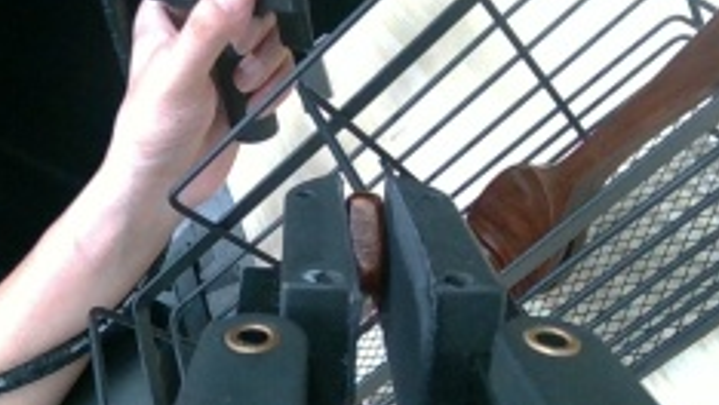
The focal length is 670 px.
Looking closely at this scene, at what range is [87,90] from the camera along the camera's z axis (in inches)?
42.60

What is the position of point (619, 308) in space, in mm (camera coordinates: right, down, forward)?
(89, 36, 242)

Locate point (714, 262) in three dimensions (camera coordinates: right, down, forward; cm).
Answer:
(12.4, 2.1, 24.8)

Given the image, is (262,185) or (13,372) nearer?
(262,185)

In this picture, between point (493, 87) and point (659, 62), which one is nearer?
point (659, 62)

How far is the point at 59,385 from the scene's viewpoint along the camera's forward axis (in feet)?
1.143

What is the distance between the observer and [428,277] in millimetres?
79

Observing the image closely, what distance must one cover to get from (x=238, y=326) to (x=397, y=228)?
3.6cm

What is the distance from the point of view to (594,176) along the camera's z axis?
7.12 inches

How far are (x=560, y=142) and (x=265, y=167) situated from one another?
0.611 ft

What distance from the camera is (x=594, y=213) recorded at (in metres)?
0.145

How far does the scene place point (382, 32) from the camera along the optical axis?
40.7cm

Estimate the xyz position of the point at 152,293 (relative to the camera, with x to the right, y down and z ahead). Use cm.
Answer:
(-7.0, 3.0, 22.0)

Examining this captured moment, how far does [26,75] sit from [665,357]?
1047 millimetres

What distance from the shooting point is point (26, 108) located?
1.071m

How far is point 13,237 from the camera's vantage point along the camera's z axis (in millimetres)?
1117

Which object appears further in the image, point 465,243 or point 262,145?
point 262,145

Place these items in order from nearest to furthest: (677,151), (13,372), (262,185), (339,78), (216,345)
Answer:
(216,345) < (677,151) < (262,185) < (13,372) < (339,78)

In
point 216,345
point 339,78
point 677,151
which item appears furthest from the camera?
point 339,78

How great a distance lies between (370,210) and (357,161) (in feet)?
0.843

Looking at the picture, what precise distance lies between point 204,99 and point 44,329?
0.152m

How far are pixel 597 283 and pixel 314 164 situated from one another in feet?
0.637

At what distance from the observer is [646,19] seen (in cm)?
30.7
